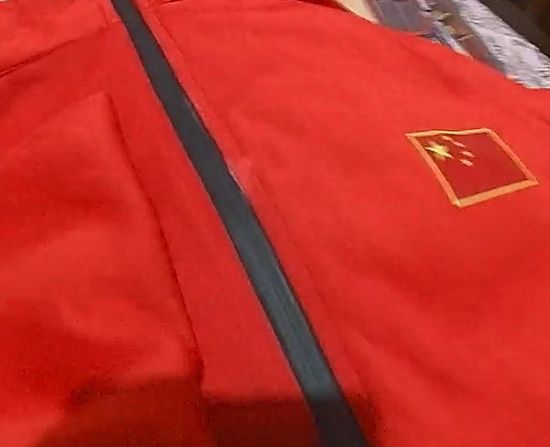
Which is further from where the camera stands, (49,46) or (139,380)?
(49,46)

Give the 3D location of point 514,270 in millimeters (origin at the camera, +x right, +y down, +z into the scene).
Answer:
(90, 14, 152)

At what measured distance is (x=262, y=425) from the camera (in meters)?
0.111

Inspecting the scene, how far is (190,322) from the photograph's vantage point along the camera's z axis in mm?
124

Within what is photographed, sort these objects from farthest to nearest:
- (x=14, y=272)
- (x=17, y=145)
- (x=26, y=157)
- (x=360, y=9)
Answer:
1. (x=360, y=9)
2. (x=17, y=145)
3. (x=26, y=157)
4. (x=14, y=272)

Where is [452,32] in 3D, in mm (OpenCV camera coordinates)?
(153, -169, 344)

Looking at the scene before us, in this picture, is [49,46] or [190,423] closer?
[190,423]

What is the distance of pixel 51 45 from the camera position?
0.197m

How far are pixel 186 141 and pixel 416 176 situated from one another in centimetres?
8.4

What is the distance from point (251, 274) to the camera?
0.433ft

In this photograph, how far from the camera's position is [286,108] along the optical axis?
169 millimetres

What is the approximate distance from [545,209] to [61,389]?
196mm

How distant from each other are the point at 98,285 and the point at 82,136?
0.067 meters

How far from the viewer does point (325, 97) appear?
0.175 m

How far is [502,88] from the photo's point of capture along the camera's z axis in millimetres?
223

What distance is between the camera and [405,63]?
0.680 feet

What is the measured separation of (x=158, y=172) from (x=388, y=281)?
0.084 m

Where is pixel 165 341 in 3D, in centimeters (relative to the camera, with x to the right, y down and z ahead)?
(-3.0, 3.2, 11.8)

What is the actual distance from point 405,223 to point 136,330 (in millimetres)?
93

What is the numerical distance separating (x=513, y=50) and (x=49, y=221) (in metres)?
0.394

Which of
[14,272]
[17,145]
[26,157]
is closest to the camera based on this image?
[14,272]

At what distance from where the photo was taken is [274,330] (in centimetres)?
12.4

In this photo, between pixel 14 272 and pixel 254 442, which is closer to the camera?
pixel 254 442
